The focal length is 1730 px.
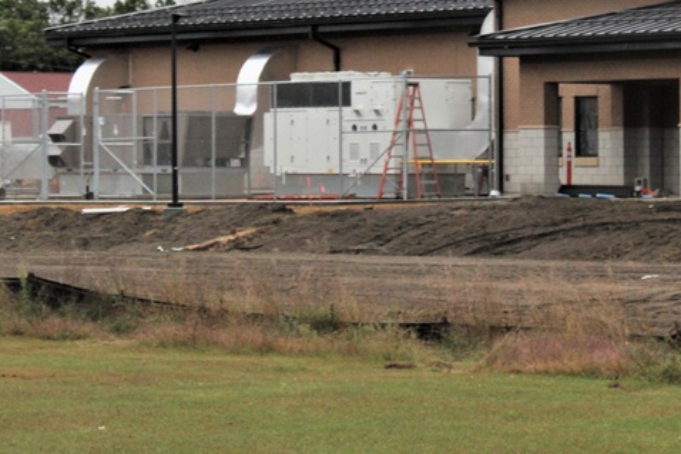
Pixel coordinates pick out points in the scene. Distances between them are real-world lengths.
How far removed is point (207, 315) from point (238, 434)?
9.39 meters

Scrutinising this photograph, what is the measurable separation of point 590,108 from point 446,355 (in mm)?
26418

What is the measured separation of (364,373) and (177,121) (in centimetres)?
2793

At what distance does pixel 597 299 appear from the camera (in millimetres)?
24674

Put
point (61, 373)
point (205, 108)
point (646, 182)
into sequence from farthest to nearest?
1. point (205, 108)
2. point (646, 182)
3. point (61, 373)

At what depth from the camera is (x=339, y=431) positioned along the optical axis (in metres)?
14.9

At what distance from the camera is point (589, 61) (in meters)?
42.5

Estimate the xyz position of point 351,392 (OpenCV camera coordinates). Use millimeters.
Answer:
(108, 1687, 17825)

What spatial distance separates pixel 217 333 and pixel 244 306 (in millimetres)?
1478

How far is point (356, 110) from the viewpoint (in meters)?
45.5

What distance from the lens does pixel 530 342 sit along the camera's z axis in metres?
20.3

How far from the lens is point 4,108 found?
52967 millimetres

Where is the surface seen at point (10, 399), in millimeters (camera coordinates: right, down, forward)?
(-3333, 1742, 17525)

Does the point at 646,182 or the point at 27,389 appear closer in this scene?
the point at 27,389

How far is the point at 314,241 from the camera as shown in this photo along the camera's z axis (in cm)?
3929

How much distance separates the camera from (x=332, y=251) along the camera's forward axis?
1514 inches

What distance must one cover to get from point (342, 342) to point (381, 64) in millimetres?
30552

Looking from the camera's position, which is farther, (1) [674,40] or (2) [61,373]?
(1) [674,40]

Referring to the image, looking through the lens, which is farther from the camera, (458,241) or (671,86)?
(671,86)

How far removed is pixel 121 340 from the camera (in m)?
24.0

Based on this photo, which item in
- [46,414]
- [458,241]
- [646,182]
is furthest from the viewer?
[646,182]

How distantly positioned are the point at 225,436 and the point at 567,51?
29257 millimetres

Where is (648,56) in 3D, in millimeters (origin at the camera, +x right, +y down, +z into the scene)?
(7332, -4068, 41350)
